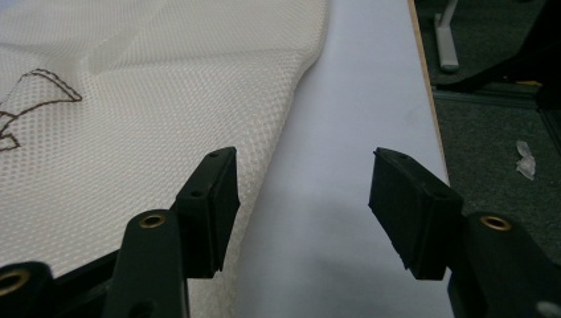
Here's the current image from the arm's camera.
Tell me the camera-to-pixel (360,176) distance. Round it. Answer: The camera is 16 cm from pixel (360,176).
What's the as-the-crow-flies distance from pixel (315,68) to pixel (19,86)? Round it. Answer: Around 23 cm.
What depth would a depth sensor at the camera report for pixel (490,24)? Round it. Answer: Looks like 156 cm.
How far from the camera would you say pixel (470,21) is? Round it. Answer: Its depth is about 159 cm.
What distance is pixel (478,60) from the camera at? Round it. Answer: Estimated at 138 cm.
